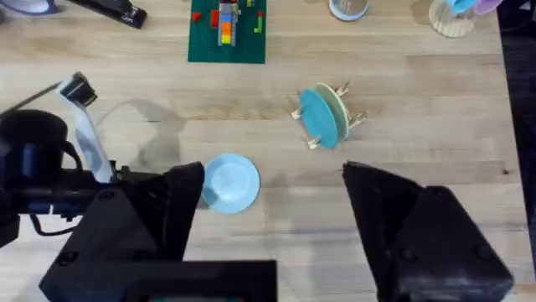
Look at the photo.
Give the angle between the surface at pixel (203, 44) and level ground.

1 deg

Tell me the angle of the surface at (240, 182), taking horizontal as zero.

1 deg

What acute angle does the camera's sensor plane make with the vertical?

82 deg

